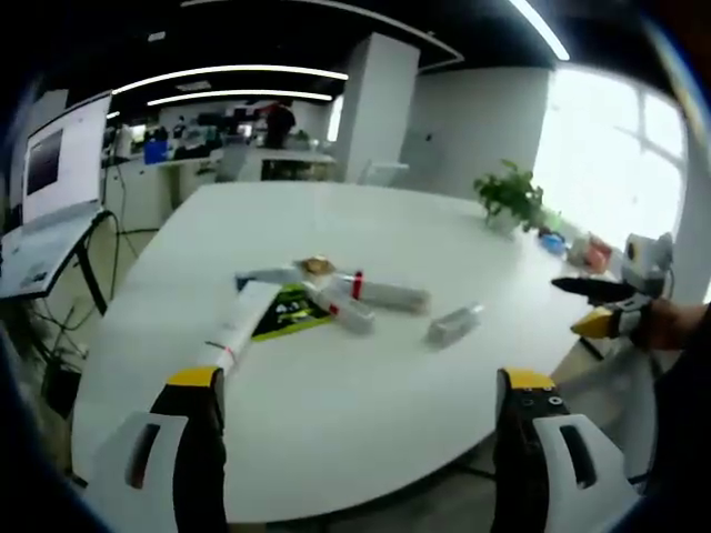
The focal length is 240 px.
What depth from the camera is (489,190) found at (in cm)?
96.0

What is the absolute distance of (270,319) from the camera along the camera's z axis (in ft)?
1.003

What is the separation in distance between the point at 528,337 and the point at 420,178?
346.3 centimetres

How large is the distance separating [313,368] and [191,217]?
0.607 metres

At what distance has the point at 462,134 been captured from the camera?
102.88 inches

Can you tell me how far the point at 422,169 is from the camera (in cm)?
335.0

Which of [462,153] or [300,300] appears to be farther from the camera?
[462,153]

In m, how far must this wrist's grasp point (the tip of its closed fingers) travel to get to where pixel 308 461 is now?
0.140

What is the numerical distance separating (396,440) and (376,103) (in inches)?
124.53

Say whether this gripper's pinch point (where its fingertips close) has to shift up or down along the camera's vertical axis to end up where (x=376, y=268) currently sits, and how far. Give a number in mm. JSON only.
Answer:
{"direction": "up", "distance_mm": 45}

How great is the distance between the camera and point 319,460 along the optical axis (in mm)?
160

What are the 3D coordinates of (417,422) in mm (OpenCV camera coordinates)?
(60, 169, 208)

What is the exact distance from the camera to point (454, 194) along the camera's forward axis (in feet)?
9.604

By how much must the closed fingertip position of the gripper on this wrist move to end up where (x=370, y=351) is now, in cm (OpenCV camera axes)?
(1.5, 6.1, 16.9)

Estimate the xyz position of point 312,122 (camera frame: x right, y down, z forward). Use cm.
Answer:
(-116.5, -343.3, 485.8)

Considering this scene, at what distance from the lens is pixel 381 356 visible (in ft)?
0.945

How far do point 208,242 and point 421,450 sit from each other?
54.8 cm

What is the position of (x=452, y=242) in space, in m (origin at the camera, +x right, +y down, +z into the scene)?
(0.288, -0.072, 0.705)

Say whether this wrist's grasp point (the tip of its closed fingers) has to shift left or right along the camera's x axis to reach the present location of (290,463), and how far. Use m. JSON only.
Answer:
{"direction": "left", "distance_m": 0.062}

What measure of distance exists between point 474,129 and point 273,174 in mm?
2897

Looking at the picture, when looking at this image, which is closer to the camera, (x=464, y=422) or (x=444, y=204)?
(x=464, y=422)

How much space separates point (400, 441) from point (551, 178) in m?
2.687

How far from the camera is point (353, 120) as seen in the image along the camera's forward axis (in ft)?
8.300

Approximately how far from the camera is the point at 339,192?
1.008 m

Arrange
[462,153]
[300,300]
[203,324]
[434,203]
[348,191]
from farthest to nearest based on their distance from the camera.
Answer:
[462,153], [434,203], [348,191], [300,300], [203,324]

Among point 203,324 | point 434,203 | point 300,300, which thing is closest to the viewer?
point 203,324
